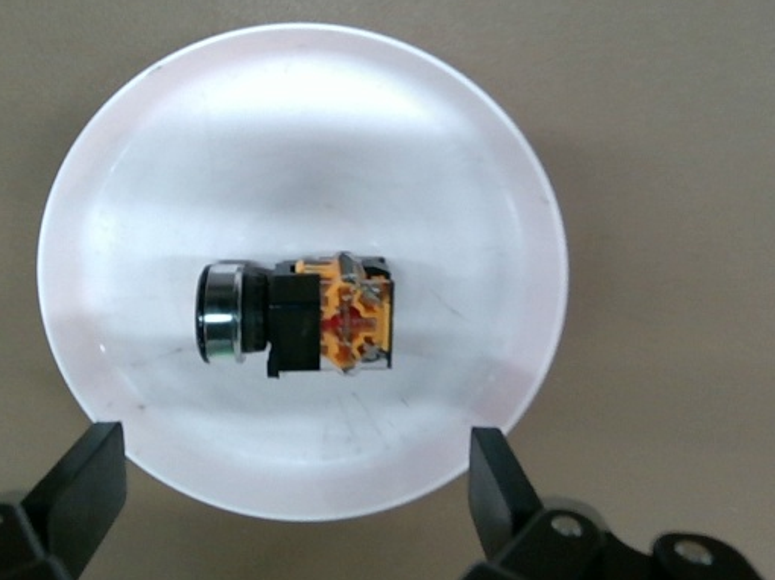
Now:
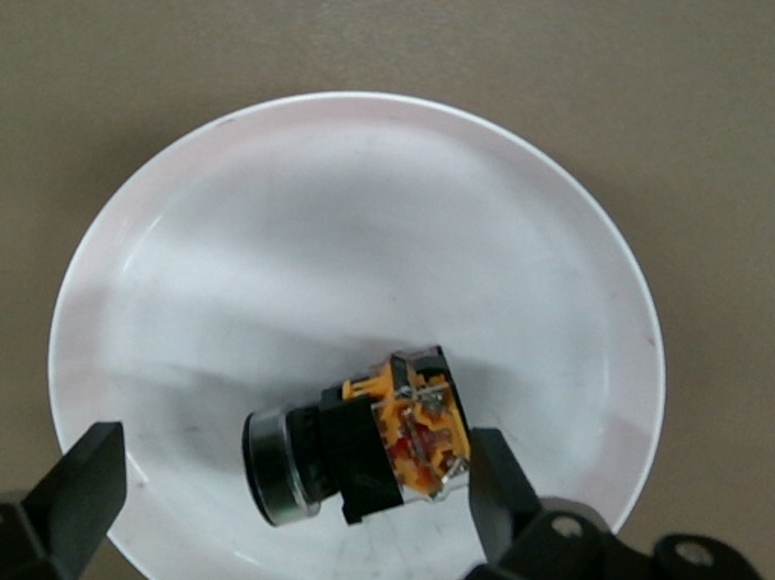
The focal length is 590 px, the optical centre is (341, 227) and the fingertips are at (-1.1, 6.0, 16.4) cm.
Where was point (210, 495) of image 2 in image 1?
[204, 407]
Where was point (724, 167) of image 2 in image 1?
[589, 47]
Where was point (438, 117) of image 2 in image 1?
[339, 38]
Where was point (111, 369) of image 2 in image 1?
[98, 310]
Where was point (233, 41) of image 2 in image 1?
[152, 1]
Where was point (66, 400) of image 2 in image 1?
[65, 343]
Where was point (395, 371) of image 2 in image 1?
[343, 262]
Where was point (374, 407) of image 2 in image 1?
[322, 283]
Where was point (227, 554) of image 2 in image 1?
[227, 454]
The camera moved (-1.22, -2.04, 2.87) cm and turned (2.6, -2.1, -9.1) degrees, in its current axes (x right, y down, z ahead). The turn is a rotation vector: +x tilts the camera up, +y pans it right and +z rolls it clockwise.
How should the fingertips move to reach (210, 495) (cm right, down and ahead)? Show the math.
In image 1: (204, 407)
Lens distortion: small
With the camera's turn undone = (204, 407) rotated by (-2.6, 2.1, 9.1) degrees = (196, 412)
Shift in y = 412 - 495 = -83 px
Pixels from centre = 412 - 227 = 185 px
Depth = (focal length · move down - pixels from centre · move ahead) / shift = (590 · (-2.04) - 185 · 2.87) / (-83) = (-1203.6 - 530.95) / (-83) = -1734.55 / (-83) = 20.9 cm
Right of the camera ≈ -4.6 cm
Down from the camera ≈ 9.6 cm
Offset = (right, down, depth) - fingertips = (-4.6, 9.6, 20.9) - (-1.1, 6.0, 16.4) = (-3.5, 3.6, 4.5) cm
Would the fingertips close on that exact spot? no
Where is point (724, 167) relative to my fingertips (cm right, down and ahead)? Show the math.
In image 1: (589, 47)
Lens distortion: small
With the camera's turn undone = (589, 47) rotated by (-2.6, 2.1, 9.1) degrees = (635, 116)
Shift in x = 635 - 724 = -89 px
Pixels from centre = 635 - 341 = 294 px
Depth = (focal length · move right - pixels from centre · move ahead) / shift = (590 · (-1.22) - 294 · 2.87) / (-89) = (-719.8 - 843.78) / (-89) = -1563.58 / (-89) = 17.6 cm
Right of the camera = (x - centre x) · depth / focal length = (724 - 341) · 17.6 / 590 = 11.4 cm
Down from the camera = (y - centre y) · depth / focal length = (167 - 227) · 17.6 / 590 = -1.8 cm
Offset = (right, down, depth) - fingertips = (11.4, -1.8, 17.6) - (-1.1, 6.0, 16.4) = (12.5, -7.8, 1.2) cm
Would the fingertips close on that exact spot? no
